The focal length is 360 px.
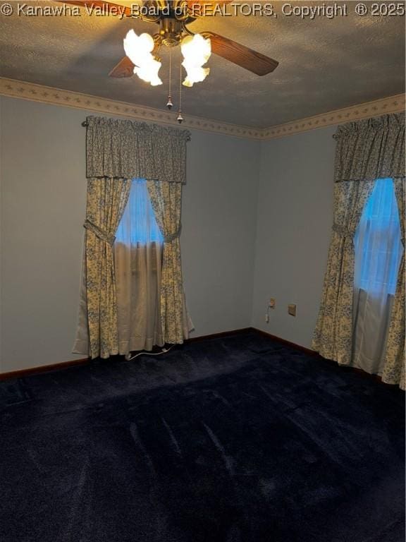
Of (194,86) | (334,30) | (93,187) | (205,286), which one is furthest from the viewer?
(205,286)

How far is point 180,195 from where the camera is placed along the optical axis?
3836 mm

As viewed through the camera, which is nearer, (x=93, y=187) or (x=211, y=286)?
(x=93, y=187)

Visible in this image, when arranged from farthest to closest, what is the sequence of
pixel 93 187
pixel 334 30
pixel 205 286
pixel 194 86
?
1. pixel 205 286
2. pixel 93 187
3. pixel 194 86
4. pixel 334 30

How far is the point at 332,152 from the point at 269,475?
2958 mm

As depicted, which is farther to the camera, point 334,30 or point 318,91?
point 318,91

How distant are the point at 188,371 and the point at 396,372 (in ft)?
6.03

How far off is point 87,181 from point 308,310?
2640mm

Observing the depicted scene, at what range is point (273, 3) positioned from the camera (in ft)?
5.70

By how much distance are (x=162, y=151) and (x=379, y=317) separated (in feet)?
8.62

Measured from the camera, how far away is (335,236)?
3.54m

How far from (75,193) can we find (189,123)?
4.72ft

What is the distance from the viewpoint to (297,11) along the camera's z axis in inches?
70.6

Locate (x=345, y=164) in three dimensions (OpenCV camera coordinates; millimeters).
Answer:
(1343, -1003, 3414)

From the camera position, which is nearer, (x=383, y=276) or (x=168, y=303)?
(x=383, y=276)

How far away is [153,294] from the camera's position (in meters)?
3.81

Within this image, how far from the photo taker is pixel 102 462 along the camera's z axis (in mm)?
2205

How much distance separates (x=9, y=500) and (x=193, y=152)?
3.36 m

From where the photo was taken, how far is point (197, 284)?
4.18m

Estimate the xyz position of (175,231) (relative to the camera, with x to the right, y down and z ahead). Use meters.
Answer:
(-0.29, -0.42, 3.83)

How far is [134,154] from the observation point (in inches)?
138

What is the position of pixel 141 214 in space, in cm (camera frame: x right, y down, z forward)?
(-62, -57, 364)

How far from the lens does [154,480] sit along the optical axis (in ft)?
6.80
